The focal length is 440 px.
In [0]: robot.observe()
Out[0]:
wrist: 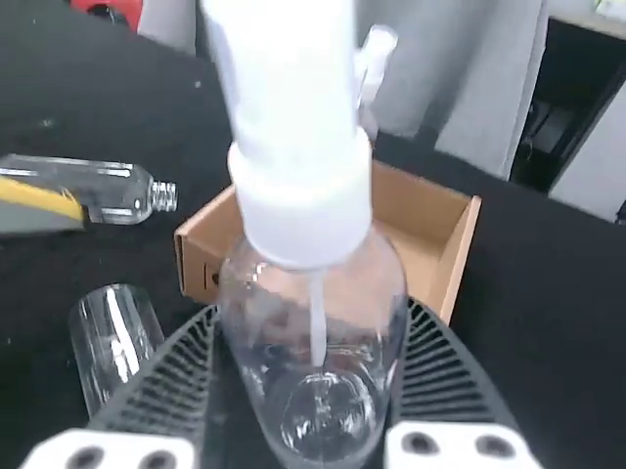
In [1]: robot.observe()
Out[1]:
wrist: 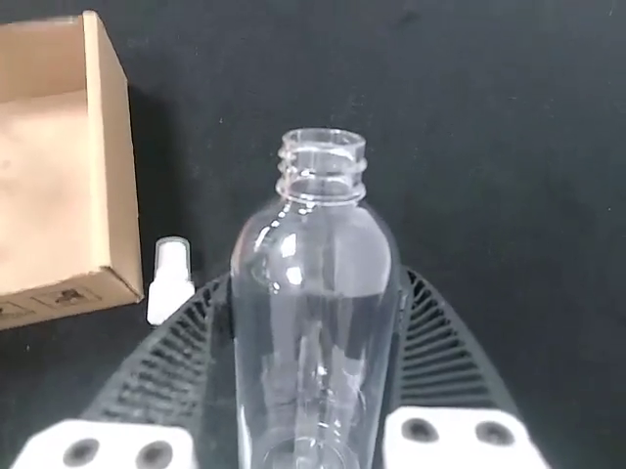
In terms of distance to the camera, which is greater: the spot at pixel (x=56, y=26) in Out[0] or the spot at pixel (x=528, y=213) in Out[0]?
The spot at pixel (x=56, y=26) in Out[0], it's more distant.

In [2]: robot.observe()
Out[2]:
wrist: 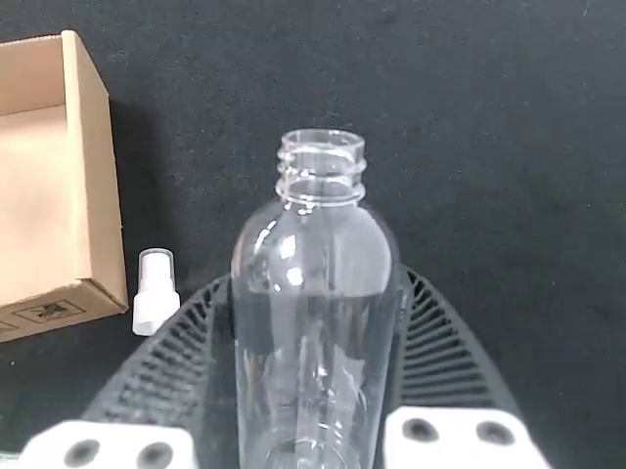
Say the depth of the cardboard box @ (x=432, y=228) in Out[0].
34.1 centimetres.

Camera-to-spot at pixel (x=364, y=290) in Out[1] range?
Its depth is about 12.6 centimetres.

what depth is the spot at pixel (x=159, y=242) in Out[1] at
The spot at pixel (x=159, y=242) in Out[1] sits about 24.9 centimetres away.

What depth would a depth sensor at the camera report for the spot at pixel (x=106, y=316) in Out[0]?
The camera is 22.1 centimetres from the spot at pixel (x=106, y=316) in Out[0].

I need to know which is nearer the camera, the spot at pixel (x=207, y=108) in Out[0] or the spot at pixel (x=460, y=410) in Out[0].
The spot at pixel (x=460, y=410) in Out[0] sits closer.

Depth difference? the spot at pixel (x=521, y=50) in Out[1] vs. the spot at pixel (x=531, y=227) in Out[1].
It's 5.9 centimetres deeper.

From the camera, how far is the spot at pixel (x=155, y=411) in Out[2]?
Approximately 8.3 centimetres.

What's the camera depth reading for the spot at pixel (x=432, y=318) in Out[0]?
It's 11.0 centimetres away.

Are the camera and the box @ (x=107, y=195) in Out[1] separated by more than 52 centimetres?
No

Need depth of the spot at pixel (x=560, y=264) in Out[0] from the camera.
Its depth is about 34.9 centimetres.

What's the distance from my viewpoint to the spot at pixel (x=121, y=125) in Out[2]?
The spot at pixel (x=121, y=125) in Out[2] sits about 28.8 centimetres away.

